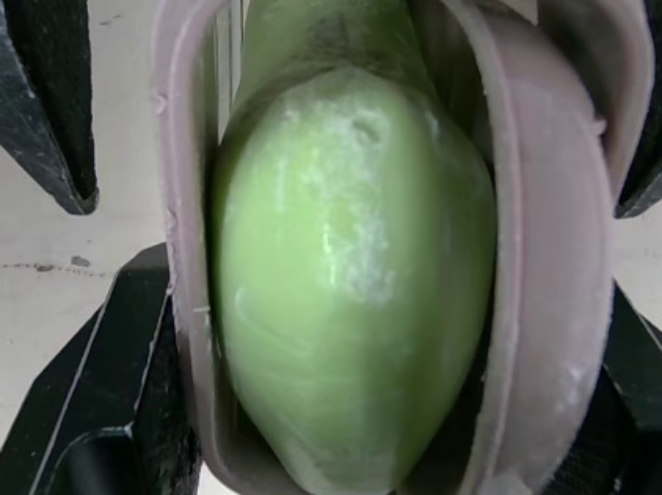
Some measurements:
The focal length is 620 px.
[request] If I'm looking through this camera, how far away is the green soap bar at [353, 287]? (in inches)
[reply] About 2.1 inches
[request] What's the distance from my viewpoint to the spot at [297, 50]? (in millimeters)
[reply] About 68 millimeters
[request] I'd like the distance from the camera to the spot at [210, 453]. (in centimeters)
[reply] About 7.0 centimeters
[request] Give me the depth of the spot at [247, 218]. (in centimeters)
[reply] About 5.7 centimeters
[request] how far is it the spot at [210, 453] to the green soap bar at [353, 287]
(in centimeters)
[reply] About 3.0 centimeters
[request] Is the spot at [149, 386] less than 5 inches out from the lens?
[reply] Yes
